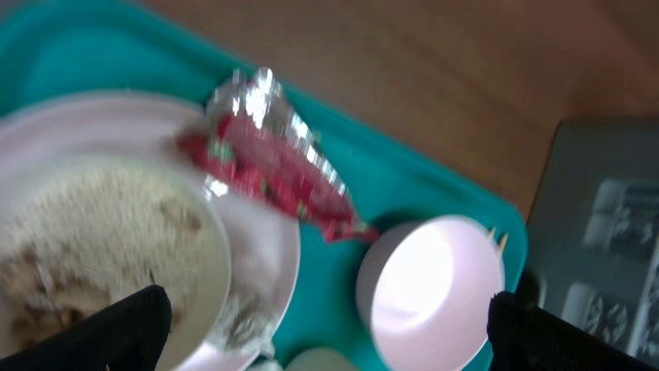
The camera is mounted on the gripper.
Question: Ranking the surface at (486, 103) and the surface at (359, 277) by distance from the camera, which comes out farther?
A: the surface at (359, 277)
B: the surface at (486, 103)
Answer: B

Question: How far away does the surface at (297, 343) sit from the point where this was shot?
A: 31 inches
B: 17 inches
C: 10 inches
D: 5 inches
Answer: C

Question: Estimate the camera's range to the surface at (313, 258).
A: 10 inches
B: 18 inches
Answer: A

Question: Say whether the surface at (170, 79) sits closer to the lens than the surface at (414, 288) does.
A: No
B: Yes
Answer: B

